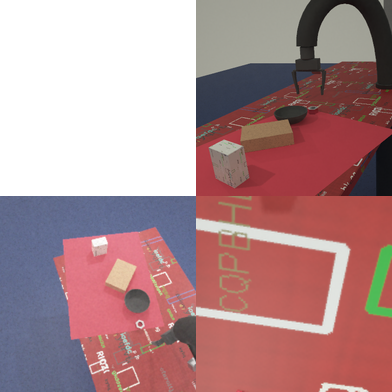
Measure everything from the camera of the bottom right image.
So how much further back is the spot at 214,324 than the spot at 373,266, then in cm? ~2.1 cm
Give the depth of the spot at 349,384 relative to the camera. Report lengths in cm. ~15.7 cm
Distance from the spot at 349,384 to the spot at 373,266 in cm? ~4.8 cm
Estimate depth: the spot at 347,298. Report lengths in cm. ~13.3 cm
